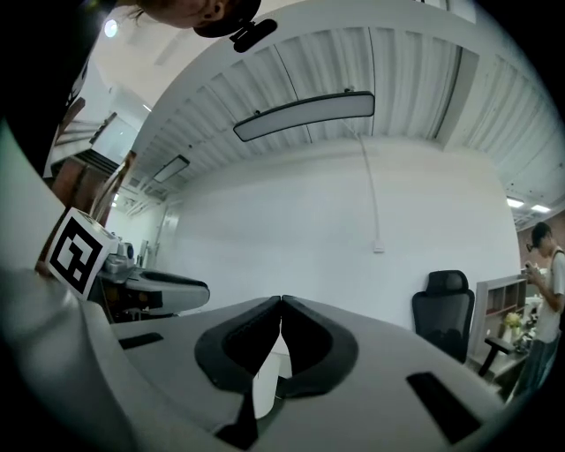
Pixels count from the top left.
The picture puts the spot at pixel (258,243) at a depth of 1.34 m.
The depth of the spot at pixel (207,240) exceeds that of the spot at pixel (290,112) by 0.73 m.
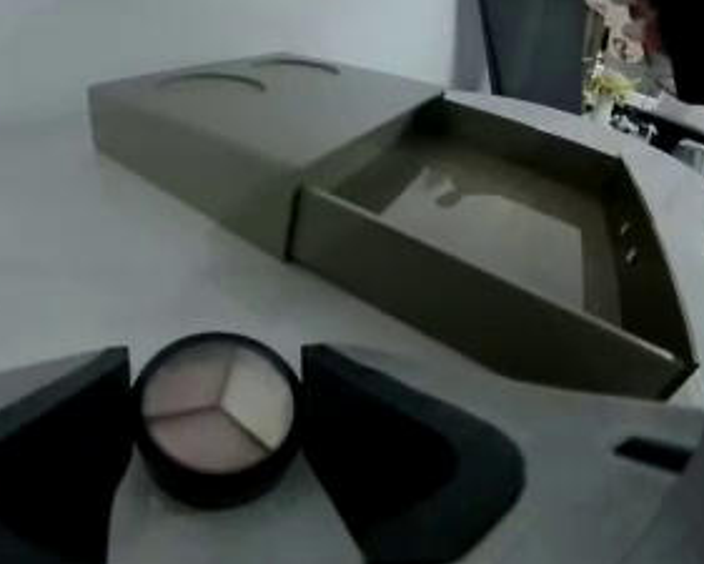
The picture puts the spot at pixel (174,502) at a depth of 0.10 m.
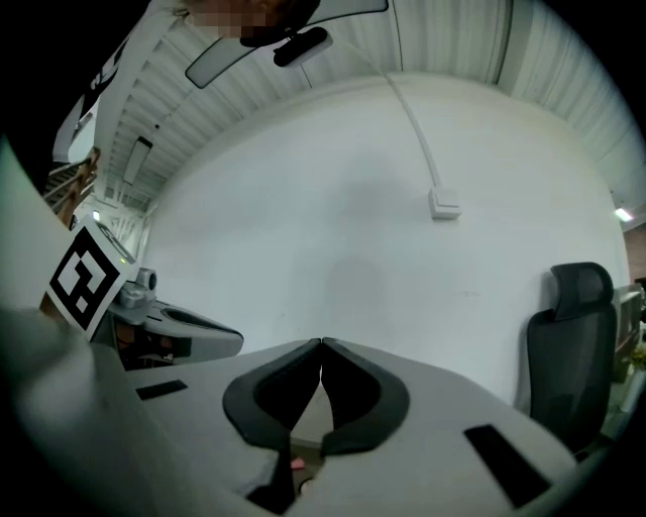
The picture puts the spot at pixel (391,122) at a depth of 0.54 m.
